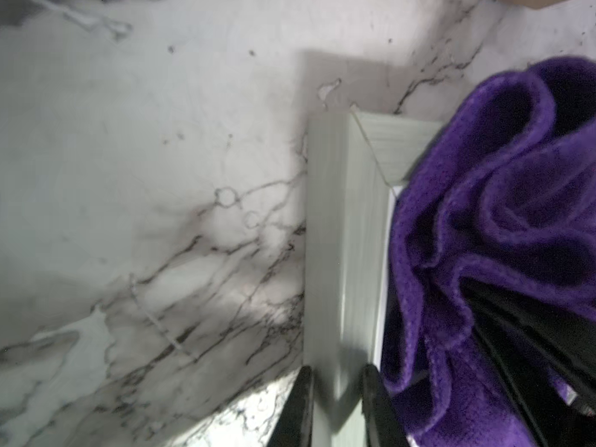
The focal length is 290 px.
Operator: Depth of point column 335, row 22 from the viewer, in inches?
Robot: About 3.1 in from the camera.
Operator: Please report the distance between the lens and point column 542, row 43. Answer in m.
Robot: Point column 542, row 43 sits about 0.130 m away.
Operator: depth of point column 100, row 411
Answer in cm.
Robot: Around 8.3 cm.
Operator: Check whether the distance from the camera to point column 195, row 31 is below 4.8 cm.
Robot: no
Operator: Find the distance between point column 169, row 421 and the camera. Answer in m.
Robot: 0.094 m from the camera.
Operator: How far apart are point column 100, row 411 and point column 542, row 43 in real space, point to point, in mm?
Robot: Somewhere around 224 mm.
